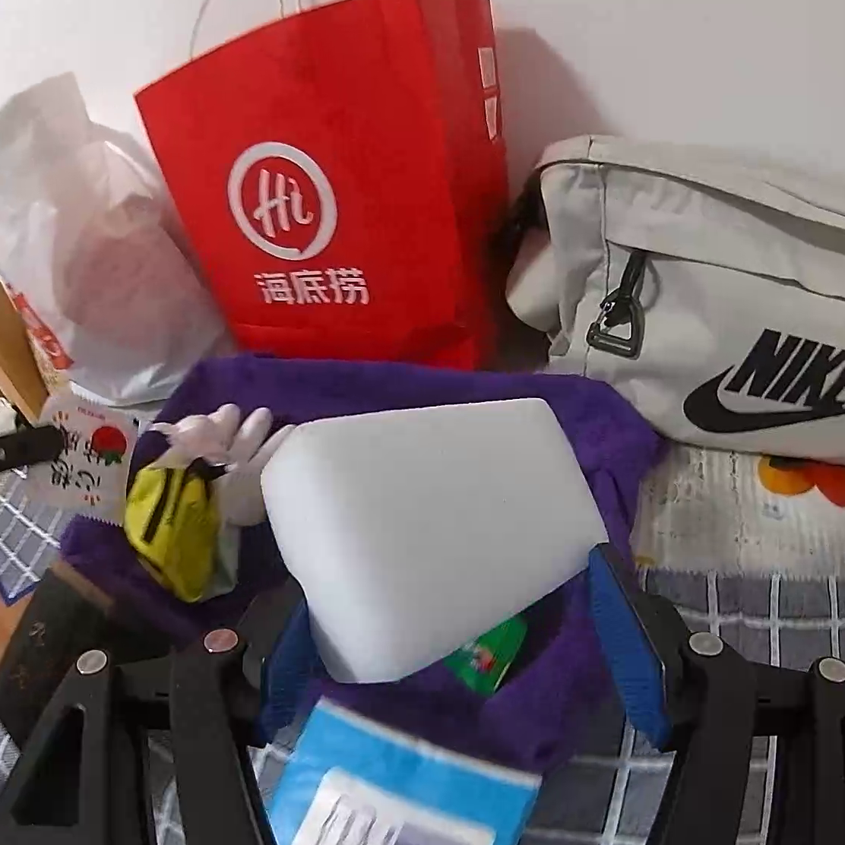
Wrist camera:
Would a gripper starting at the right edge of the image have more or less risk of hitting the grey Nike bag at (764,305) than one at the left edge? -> more
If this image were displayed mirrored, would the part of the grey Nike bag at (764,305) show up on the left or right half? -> left
